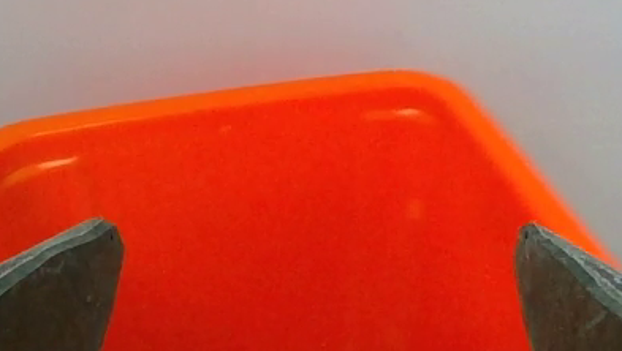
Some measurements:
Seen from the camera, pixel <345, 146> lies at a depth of 449 mm.
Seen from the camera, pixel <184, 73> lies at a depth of 468 mm.
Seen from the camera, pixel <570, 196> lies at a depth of 583 mm.
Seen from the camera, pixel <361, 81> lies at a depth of 443 mm.
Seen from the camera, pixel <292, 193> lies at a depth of 458 mm.
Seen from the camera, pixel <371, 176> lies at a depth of 463 mm.
